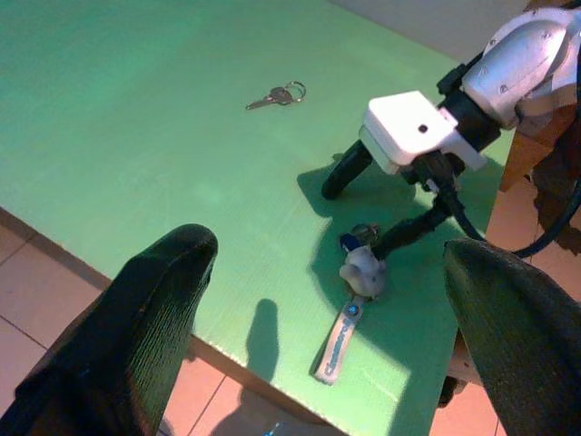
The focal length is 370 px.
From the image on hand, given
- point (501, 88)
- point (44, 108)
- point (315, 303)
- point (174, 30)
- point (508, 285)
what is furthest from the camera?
point (174, 30)

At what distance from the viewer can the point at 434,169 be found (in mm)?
212

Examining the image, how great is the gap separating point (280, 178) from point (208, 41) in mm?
194

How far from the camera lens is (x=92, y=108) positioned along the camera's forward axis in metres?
0.32

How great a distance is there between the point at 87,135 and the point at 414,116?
0.852 ft

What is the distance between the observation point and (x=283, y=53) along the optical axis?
1.359 ft

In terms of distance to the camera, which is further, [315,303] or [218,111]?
[218,111]

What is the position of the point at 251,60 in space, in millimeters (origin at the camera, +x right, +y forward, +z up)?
(-45, 398, 171)

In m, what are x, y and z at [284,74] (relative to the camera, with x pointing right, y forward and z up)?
(-0.010, 0.396, 0.156)

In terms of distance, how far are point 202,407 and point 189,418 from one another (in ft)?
0.10

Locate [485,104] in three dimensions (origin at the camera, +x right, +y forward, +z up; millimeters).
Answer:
(117, 225, 71)

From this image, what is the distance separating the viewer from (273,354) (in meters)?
0.25

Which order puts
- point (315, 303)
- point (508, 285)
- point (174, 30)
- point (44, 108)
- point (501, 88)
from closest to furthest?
point (508, 285) → point (501, 88) → point (315, 303) → point (44, 108) → point (174, 30)

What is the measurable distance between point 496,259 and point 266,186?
246mm

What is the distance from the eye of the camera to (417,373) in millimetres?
263

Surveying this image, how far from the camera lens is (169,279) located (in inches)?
2.84

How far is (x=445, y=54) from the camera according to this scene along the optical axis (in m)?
0.48

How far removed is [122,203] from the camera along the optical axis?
28.2 cm

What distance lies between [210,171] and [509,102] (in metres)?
0.22

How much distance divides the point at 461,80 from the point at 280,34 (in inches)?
10.26

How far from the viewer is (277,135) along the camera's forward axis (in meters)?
0.35

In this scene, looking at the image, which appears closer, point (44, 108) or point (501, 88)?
point (501, 88)
